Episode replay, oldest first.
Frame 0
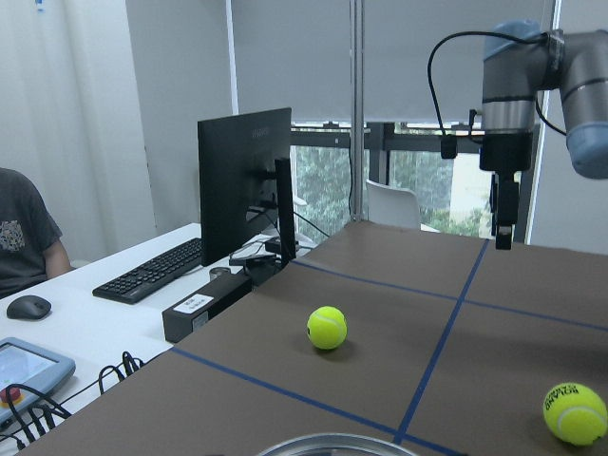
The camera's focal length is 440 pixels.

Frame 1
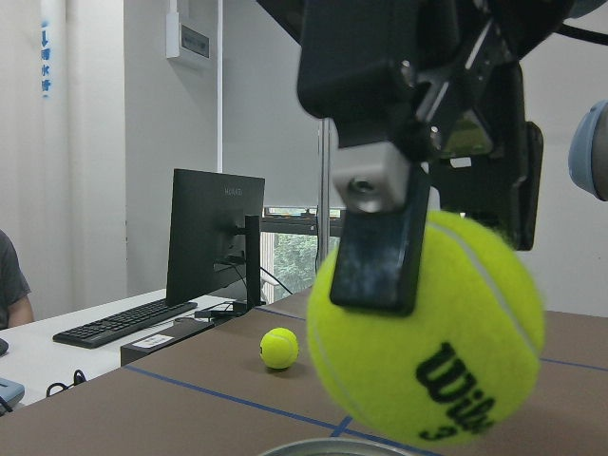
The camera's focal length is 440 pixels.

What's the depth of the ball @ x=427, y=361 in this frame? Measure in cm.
about 12.4 cm

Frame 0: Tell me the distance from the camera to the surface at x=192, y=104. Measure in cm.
about 237.1 cm

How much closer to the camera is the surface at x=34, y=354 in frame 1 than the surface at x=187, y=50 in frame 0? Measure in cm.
125.6 cm

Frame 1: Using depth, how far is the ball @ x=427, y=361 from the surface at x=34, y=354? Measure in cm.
about 115.5 cm

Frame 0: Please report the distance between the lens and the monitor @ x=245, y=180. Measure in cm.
about 107.1 cm

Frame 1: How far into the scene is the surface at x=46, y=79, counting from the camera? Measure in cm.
about 217.2 cm

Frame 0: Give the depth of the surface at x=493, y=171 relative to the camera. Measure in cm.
about 64.2 cm

